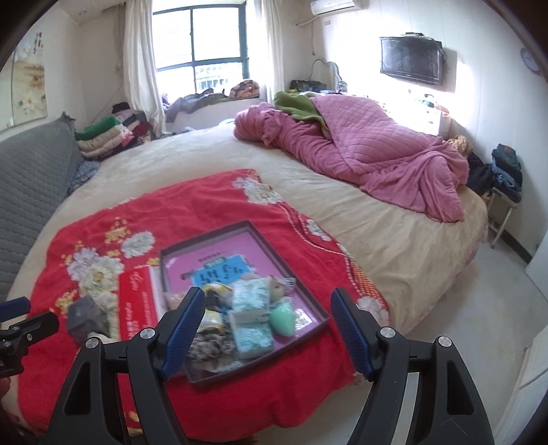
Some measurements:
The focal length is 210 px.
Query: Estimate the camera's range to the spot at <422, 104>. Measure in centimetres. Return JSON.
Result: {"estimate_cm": 125.5}
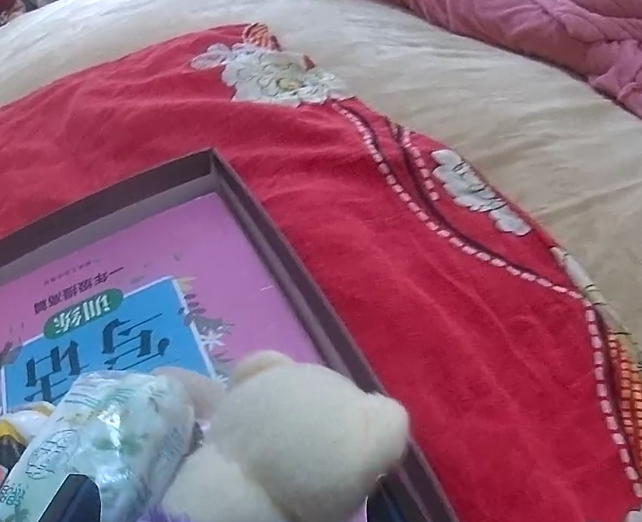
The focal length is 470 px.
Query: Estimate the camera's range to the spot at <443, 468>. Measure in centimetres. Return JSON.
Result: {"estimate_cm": 15.8}
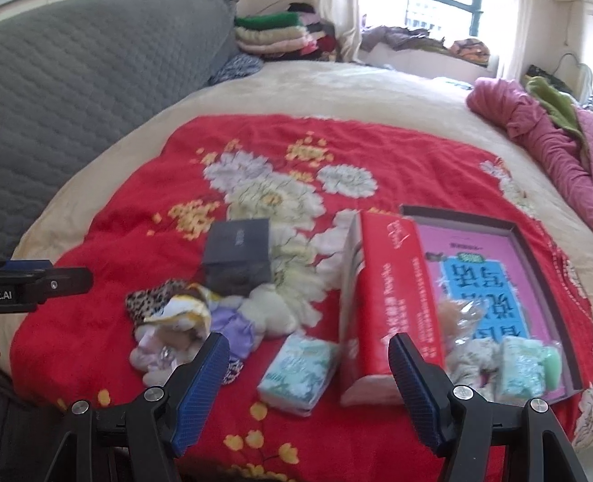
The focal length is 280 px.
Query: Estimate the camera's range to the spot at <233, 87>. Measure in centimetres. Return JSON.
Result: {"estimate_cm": 104.1}
